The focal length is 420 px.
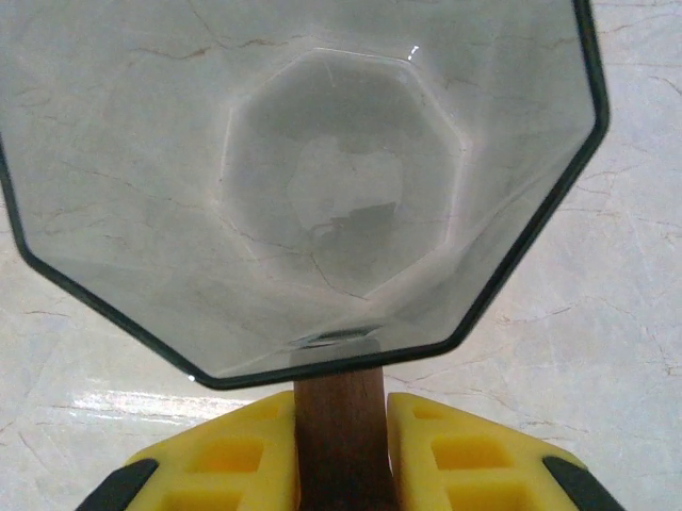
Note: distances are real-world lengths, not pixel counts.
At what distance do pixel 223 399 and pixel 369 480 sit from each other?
108 mm

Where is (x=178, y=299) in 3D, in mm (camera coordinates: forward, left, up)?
(166, 63, -17)

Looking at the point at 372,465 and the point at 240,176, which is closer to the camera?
the point at 372,465

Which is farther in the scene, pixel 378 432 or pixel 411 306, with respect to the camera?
pixel 411 306

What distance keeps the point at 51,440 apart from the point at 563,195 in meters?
0.224

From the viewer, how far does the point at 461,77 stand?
156 mm

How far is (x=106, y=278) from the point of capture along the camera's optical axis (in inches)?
6.55

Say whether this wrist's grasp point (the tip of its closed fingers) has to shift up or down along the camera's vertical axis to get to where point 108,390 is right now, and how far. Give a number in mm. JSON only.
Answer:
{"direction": "down", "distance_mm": 18}

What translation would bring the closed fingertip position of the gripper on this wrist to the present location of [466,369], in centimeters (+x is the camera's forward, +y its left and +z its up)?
(6.8, -4.9, -0.9)

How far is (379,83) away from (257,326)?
0.342 ft

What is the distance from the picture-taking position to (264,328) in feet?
0.541

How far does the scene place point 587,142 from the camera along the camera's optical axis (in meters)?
0.156

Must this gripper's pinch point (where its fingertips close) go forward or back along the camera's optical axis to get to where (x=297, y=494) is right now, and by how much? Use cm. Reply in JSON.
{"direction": "back", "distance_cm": 2.0}

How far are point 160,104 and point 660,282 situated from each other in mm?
202

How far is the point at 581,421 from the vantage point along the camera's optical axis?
0.528 ft

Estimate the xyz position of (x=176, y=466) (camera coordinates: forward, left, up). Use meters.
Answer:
(0.063, 0.024, -0.032)

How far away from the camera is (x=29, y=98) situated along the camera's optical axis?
0.530ft

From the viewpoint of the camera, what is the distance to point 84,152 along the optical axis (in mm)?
162

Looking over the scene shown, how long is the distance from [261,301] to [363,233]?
48 millimetres

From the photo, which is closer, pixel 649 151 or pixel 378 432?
pixel 378 432

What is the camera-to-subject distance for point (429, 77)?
0.511 ft

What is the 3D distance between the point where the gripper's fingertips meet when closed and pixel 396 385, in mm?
75

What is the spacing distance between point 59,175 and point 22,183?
0.60 inches

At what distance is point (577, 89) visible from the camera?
6.07 inches

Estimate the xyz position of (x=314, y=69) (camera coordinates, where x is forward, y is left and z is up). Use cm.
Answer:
(15.7, 0.8, 7.1)
